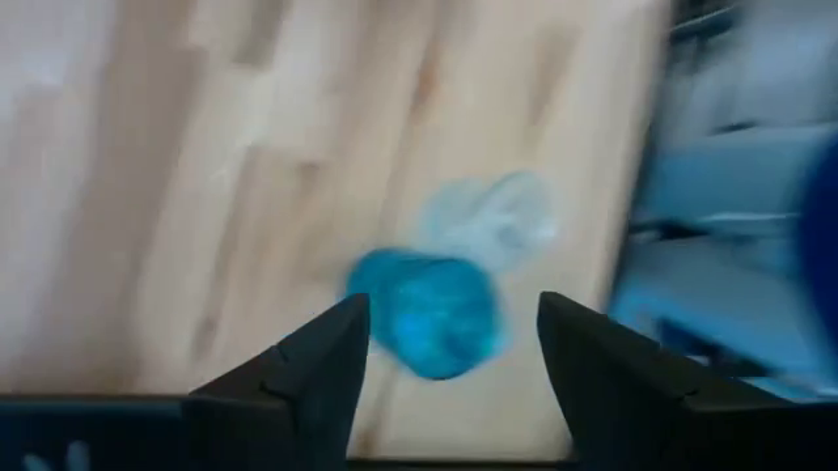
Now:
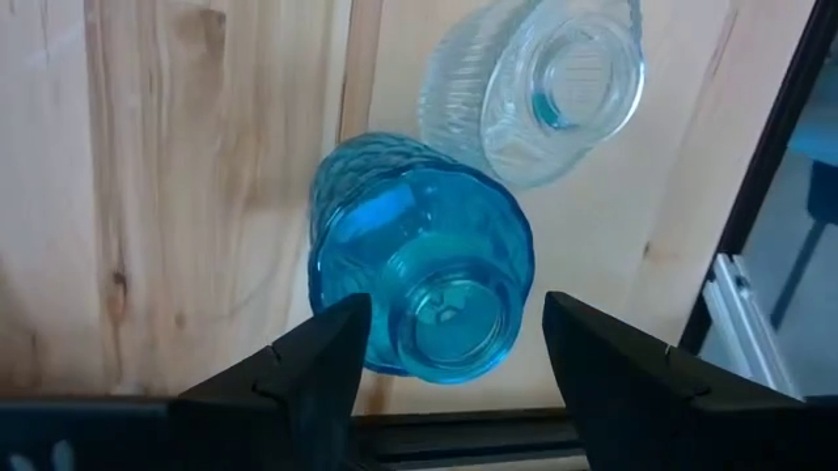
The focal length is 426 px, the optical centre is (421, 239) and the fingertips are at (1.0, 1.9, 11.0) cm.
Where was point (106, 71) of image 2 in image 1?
[247, 192]
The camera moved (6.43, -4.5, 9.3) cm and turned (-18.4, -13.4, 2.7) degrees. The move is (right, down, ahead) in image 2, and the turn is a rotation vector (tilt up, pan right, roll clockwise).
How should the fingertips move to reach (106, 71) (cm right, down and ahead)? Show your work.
Match in image 1: (247, 192)
Lens distortion: small
Without the rotation = (247, 192) rotated by (18.4, 13.4, -2.7) degrees = (341, 58)
Disparity in x = 341 - 106 = 235 px
Pixels from centre = 341 - 421 = -80 px
Depth = (focal length × move right - pixels from centre × move ahead) / disparity = (426 × 6.43 - (-80) × 9.3) / 235 = (2739.18 - (-744)) / 235 = 3483.18 / 235 = 14.8 cm
Right of the camera ≈ -11.1 cm
Down from the camera ≈ -5.9 cm
From the fingertips = (right, down, depth) - fingertips = (-11.1, -5.9, 14.8) - (1.0, 1.9, 11.0) = (-12.1, -7.8, 3.8) cm
Between the fingers? no
